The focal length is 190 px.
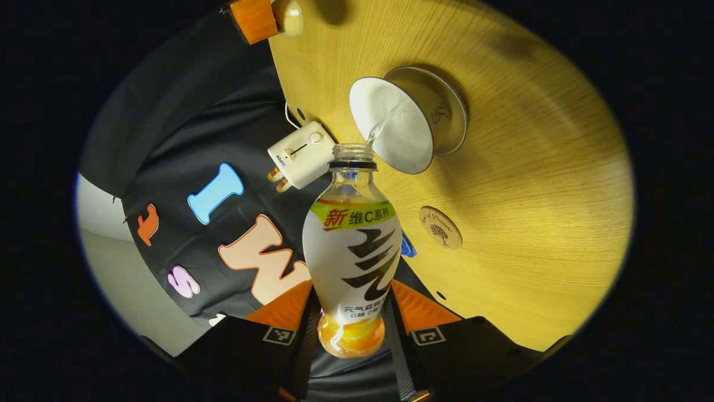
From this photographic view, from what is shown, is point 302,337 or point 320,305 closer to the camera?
point 302,337

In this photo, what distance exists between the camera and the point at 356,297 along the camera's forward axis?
0.087 m

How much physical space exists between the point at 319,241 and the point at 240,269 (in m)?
0.776

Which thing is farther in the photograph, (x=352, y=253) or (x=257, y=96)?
(x=257, y=96)

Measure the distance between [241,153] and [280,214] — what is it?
342 mm

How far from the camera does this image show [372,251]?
0.083m

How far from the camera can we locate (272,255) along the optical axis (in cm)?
65.4

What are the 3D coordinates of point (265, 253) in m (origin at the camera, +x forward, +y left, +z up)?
(0.653, 0.358, -0.231)

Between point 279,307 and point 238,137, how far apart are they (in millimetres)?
798

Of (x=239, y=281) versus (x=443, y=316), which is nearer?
(x=443, y=316)

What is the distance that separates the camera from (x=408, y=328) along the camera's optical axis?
0.070 meters

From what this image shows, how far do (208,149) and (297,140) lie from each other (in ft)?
1.732

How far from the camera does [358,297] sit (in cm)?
8.7

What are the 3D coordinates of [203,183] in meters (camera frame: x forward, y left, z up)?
(0.640, 0.694, 0.095)

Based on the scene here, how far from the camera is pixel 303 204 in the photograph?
70.1cm

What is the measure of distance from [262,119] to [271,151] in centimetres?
40.4

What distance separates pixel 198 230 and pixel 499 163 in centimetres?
101.3

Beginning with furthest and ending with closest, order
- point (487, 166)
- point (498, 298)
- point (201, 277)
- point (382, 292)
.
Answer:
point (201, 277)
point (498, 298)
point (487, 166)
point (382, 292)

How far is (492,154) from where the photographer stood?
0.390ft

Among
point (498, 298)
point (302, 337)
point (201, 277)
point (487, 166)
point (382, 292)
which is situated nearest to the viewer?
point (302, 337)

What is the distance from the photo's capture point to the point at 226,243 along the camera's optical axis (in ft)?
2.108

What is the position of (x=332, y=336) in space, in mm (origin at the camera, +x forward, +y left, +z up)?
(102, 17, -111)

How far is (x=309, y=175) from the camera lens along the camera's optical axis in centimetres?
47.5
